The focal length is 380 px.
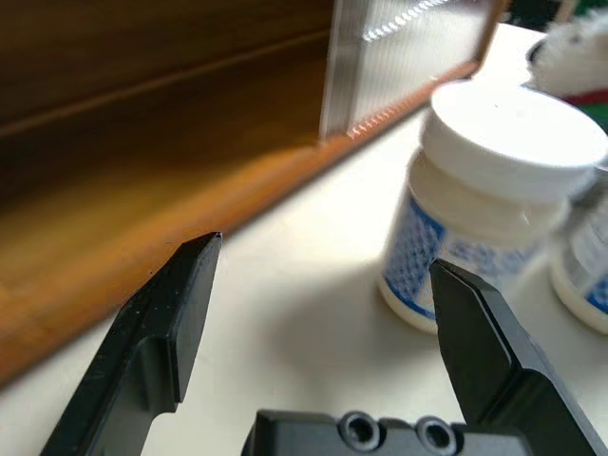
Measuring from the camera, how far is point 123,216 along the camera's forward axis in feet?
0.680

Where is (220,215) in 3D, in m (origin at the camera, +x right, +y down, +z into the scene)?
(-0.046, -0.008, 0.208)

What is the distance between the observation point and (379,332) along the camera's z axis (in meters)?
0.176

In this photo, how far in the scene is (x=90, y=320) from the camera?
6.62 inches

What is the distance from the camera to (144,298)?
7.6 centimetres

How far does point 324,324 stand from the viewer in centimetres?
18.0

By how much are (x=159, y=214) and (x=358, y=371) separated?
133 mm

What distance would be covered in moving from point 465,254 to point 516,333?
6.8cm

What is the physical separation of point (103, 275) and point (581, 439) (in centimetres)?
17.8

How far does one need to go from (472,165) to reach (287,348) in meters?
0.109

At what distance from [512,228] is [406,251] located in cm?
4.3

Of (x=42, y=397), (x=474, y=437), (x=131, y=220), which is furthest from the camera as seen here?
(x=131, y=220)

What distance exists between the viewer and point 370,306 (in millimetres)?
187

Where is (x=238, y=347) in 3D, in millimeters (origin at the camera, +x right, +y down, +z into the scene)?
(-29, 54, 170)

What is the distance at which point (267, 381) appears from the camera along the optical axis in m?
0.159

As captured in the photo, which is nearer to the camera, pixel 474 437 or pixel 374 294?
pixel 474 437

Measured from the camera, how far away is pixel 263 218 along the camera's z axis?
0.234m

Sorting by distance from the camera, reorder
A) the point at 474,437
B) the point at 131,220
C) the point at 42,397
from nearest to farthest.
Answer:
the point at 474,437
the point at 42,397
the point at 131,220

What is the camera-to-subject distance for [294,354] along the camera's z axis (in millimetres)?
168

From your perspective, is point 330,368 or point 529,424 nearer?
point 529,424

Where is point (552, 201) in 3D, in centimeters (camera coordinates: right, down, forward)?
(8.4, -0.9, 12.6)

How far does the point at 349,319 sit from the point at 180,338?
11.9 centimetres
